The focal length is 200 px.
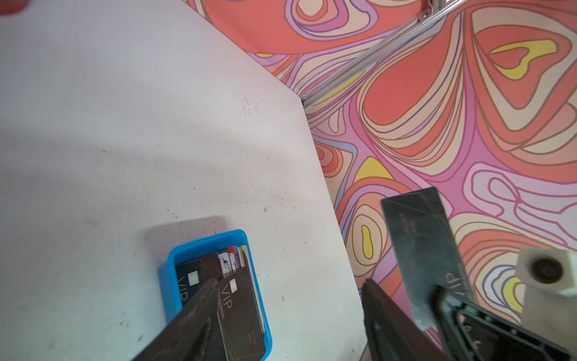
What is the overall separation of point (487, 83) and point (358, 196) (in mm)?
417

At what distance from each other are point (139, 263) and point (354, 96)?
710 millimetres

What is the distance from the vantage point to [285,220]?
39.7 centimetres

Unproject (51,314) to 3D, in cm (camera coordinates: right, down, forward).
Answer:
(-16.5, 8.8, 13.9)

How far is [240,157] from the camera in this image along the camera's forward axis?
35.7 centimetres

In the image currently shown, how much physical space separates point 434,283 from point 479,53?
0.648 metres

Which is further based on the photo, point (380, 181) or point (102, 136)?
point (380, 181)

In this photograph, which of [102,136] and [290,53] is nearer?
[102,136]

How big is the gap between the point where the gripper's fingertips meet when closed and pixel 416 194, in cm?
12.6

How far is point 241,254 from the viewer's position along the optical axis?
23.5cm

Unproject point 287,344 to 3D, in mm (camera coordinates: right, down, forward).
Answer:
(-5, 230, 297)

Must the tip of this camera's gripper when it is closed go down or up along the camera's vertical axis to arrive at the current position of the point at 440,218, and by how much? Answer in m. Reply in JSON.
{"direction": "up", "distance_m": 0.021}

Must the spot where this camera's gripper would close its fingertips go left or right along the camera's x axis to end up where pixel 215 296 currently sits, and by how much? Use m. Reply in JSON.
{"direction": "left", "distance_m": 0.033}

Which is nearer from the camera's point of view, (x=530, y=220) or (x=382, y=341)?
(x=382, y=341)

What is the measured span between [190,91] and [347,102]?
0.545 m

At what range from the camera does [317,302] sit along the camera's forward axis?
38.9 cm

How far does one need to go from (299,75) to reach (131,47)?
0.505m

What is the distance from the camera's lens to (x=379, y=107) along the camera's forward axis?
646 mm

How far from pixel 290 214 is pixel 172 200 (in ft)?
0.766

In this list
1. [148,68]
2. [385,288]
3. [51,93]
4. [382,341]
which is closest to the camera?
[382,341]

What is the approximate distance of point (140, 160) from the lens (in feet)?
0.728

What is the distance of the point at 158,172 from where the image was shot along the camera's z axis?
0.763 ft

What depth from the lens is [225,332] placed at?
18.5 cm

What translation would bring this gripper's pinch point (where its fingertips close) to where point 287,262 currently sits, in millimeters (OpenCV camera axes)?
(-4, 90, 266)

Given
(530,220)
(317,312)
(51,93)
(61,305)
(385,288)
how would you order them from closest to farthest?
(61,305) → (51,93) → (317,312) → (530,220) → (385,288)

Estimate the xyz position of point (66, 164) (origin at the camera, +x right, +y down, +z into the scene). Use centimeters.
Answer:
(-19.2, -1.0, 17.3)

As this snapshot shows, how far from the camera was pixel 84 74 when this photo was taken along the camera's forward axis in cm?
20.8
